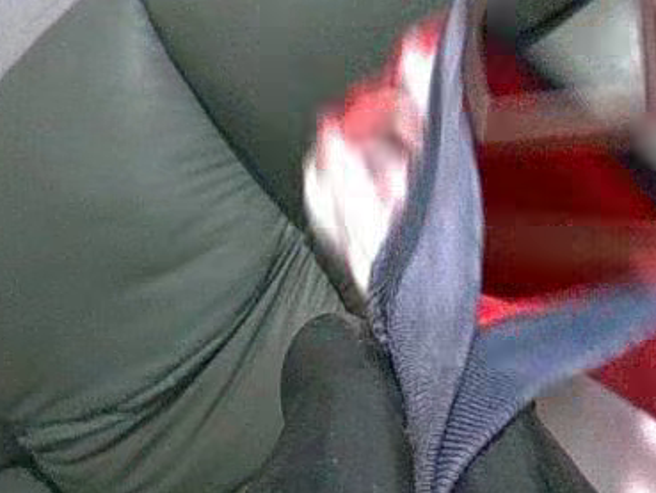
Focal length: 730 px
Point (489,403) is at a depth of 6.7 centimetres.
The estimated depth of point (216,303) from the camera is 86.6 centimetres.
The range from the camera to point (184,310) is 86.3 centimetres.
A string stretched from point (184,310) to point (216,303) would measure 3.9 centimetres.
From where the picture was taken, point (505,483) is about 6.0 centimetres away.
